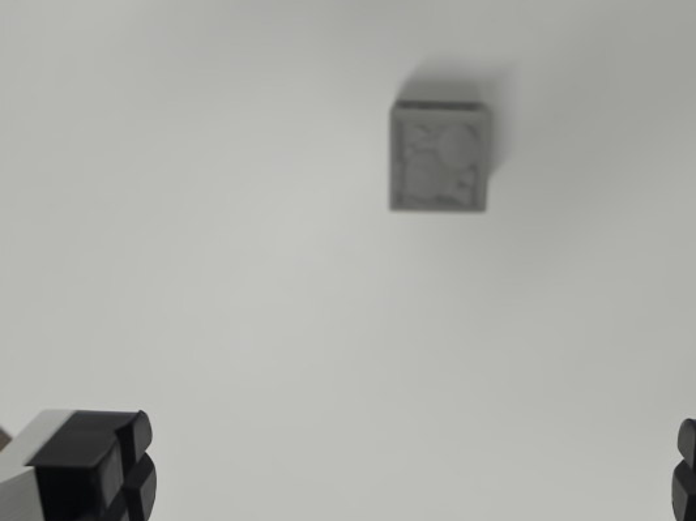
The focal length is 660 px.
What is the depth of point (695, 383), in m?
0.45
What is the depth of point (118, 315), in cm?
43.7
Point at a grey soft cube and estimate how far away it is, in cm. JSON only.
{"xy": [439, 137], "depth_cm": 35.1}
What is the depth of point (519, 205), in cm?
41.0
